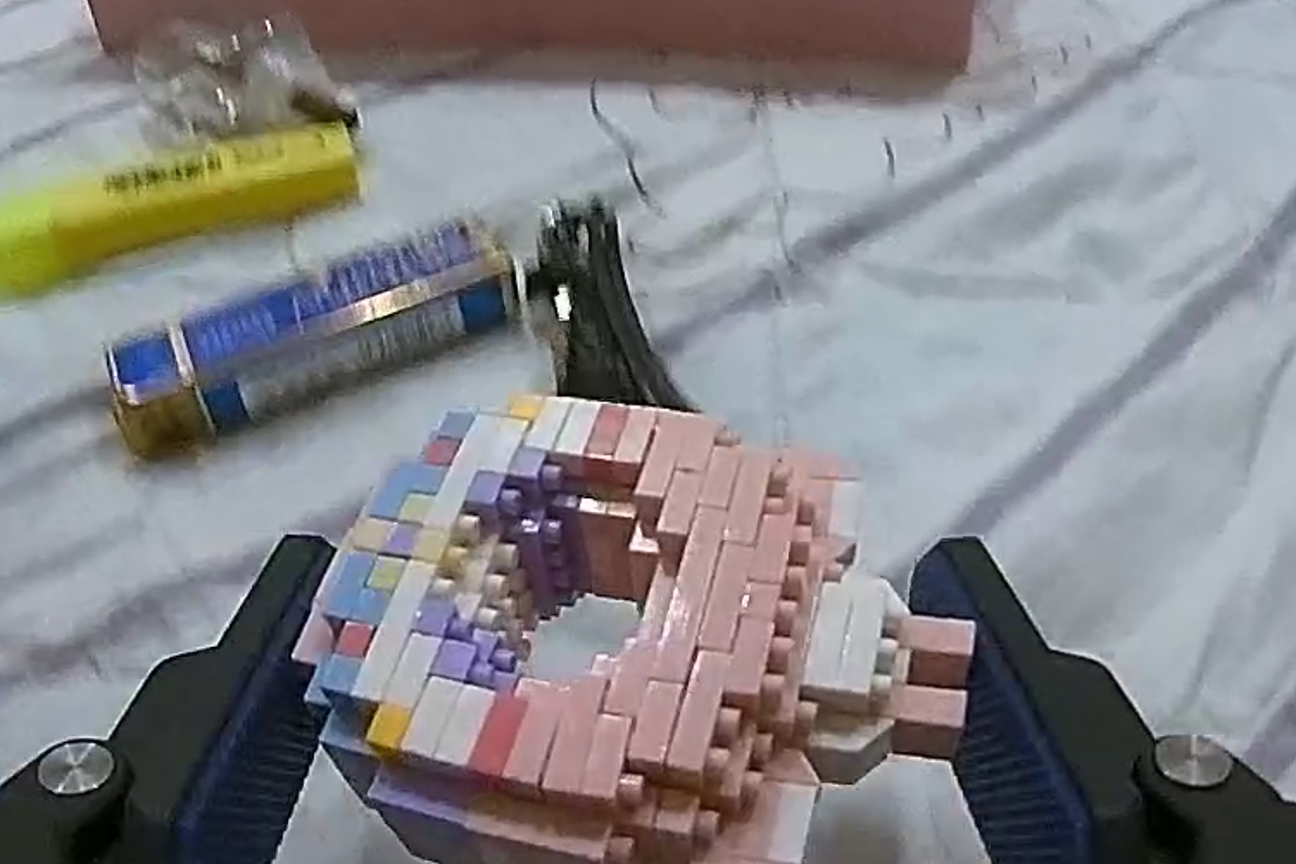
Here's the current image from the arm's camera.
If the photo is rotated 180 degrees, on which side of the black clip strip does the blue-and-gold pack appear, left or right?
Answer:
right
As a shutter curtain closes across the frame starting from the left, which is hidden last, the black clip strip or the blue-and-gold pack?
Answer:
the black clip strip
